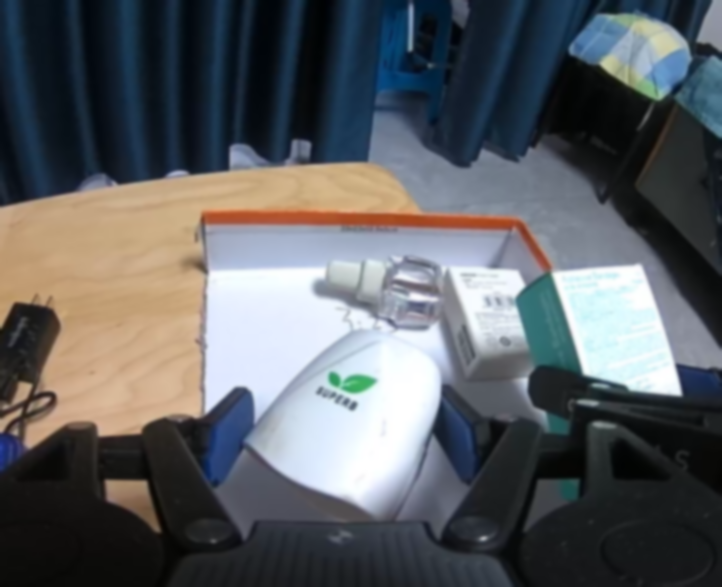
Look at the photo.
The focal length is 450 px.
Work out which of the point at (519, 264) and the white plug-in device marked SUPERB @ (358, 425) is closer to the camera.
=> The white plug-in device marked SUPERB @ (358, 425)
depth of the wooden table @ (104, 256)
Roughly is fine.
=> Roughly 299 mm
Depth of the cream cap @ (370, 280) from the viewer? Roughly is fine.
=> Roughly 287 mm
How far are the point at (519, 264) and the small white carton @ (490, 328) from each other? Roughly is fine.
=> Roughly 78 mm
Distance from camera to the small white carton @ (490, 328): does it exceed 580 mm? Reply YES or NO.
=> NO
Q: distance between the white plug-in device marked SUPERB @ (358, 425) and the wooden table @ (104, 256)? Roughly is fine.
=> Roughly 270 mm
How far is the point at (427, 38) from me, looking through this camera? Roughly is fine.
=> Roughly 1323 mm
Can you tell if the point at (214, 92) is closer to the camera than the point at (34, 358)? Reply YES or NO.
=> NO
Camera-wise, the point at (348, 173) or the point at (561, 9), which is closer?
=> The point at (348, 173)
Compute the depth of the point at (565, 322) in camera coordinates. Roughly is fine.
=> Roughly 176 mm
